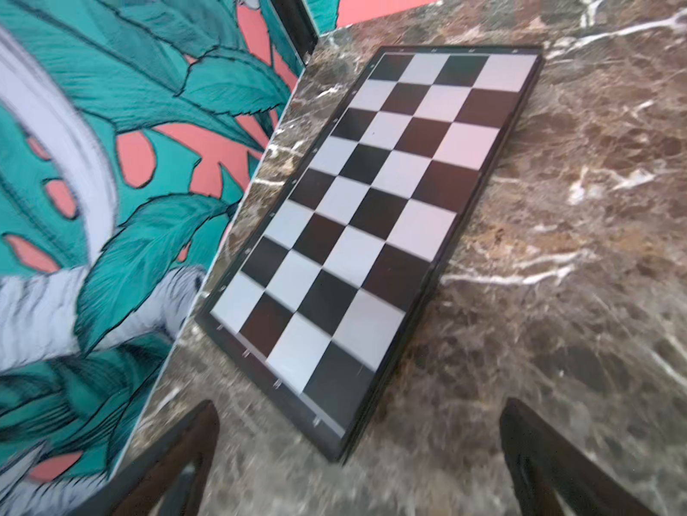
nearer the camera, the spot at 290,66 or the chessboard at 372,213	the chessboard at 372,213
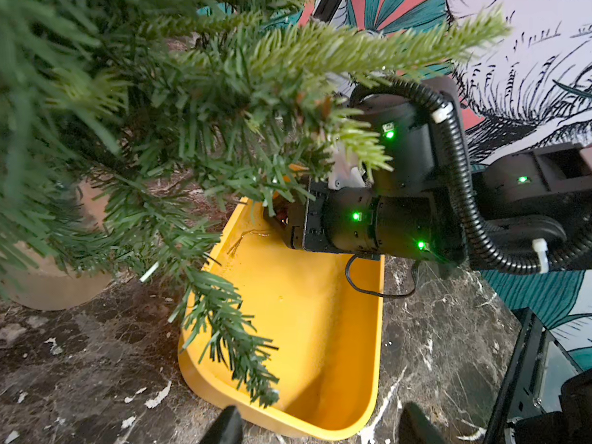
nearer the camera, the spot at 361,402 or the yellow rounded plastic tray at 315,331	the spot at 361,402
